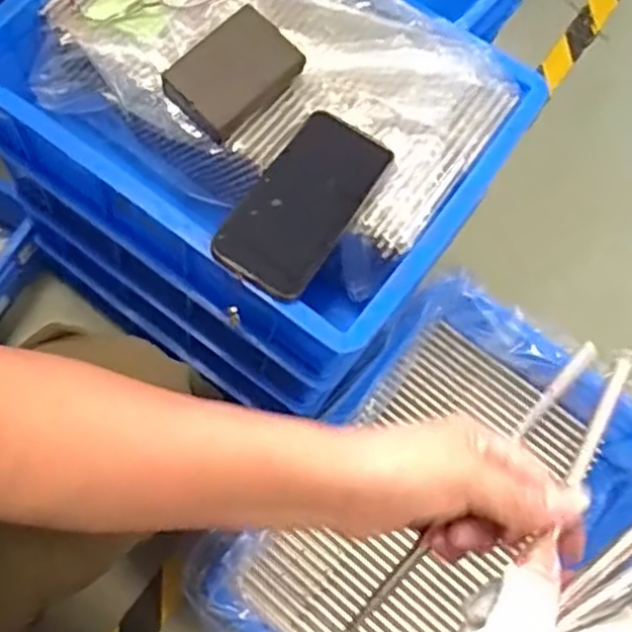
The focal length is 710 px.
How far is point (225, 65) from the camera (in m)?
0.570
